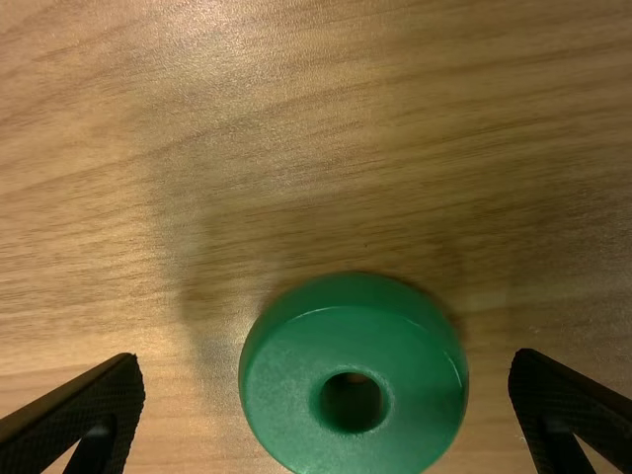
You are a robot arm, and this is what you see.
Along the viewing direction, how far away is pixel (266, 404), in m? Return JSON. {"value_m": 0.094}
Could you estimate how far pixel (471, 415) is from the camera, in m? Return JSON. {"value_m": 0.113}
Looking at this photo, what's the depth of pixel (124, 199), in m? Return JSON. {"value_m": 0.102}
